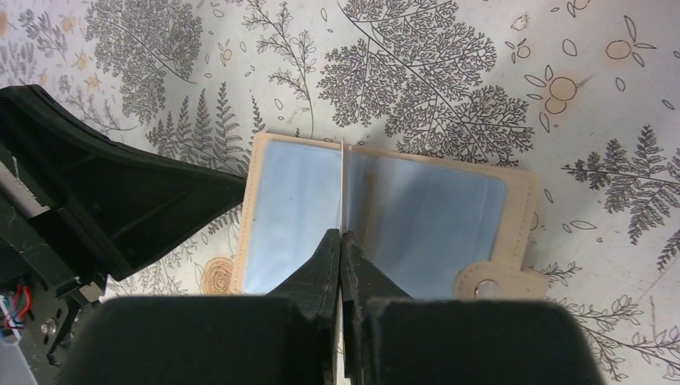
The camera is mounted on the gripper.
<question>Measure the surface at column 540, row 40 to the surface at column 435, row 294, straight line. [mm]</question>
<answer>About 127mm</answer>
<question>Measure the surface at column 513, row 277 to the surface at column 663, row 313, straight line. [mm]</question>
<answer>About 56mm</answer>
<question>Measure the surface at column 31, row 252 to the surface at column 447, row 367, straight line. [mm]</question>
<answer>About 185mm</answer>
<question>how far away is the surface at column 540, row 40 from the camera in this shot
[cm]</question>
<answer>About 15.6cm</answer>
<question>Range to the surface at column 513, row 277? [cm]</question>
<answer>About 15.3cm</answer>
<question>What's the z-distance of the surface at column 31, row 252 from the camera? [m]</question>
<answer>About 0.147m</answer>
